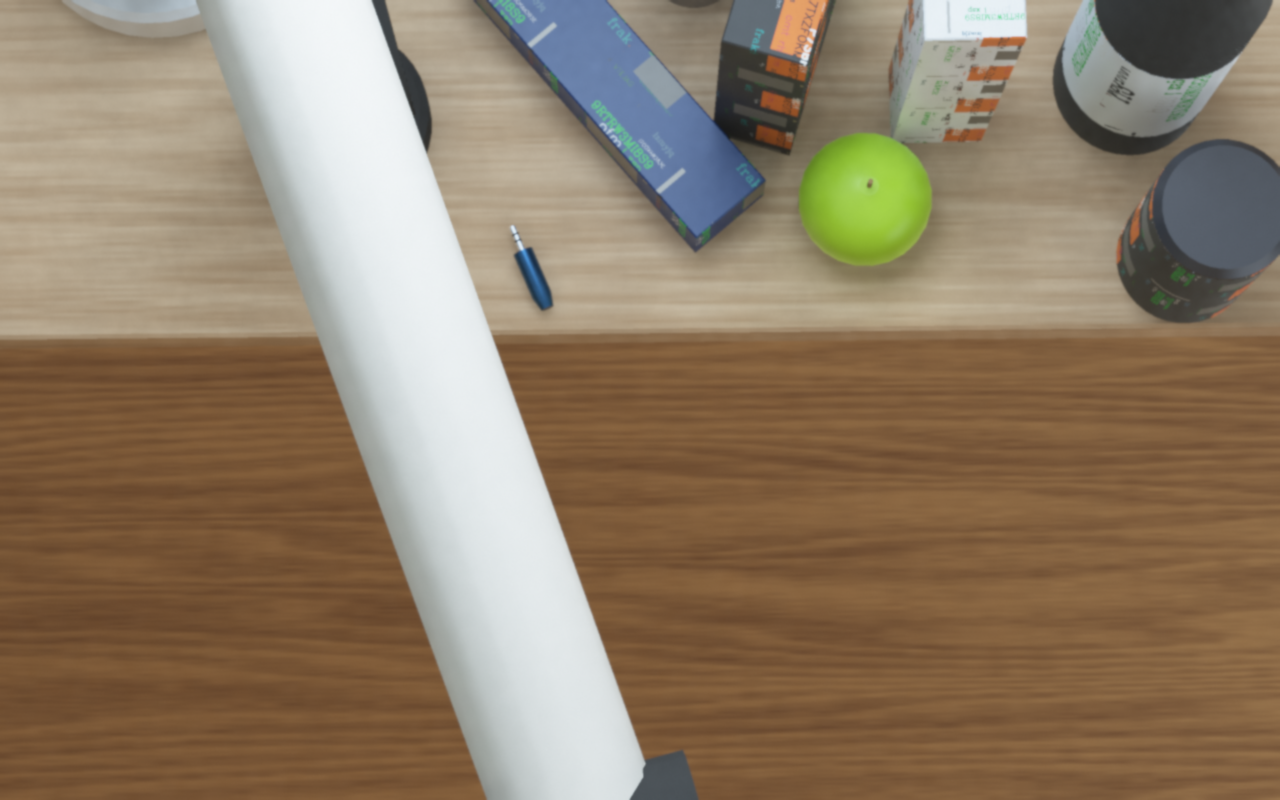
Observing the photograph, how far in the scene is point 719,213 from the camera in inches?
61.71

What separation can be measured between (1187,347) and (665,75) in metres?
1.02

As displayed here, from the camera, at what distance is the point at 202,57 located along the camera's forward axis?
161.7 cm

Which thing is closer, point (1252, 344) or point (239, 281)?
point (239, 281)

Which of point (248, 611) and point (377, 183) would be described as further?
point (248, 611)

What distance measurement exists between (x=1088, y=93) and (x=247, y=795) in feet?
3.71

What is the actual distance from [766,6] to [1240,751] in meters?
1.18

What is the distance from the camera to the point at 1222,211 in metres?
1.48

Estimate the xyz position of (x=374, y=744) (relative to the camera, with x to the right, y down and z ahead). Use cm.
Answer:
(-20.2, 26.2, 245.4)

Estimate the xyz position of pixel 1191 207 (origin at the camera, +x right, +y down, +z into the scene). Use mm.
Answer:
(253, -88, 1480)

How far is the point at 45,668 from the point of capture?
2.46 m

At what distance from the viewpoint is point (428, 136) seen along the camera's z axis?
1593mm

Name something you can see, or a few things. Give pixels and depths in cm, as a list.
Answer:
- plug (532,273): 158.9 cm
- box (952,67): 146.4 cm

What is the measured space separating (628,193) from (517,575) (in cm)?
64.9

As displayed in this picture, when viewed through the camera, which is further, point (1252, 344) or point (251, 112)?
point (1252, 344)

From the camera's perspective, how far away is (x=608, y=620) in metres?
2.47

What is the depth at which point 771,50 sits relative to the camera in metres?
1.44

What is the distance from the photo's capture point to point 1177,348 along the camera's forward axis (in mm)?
2501
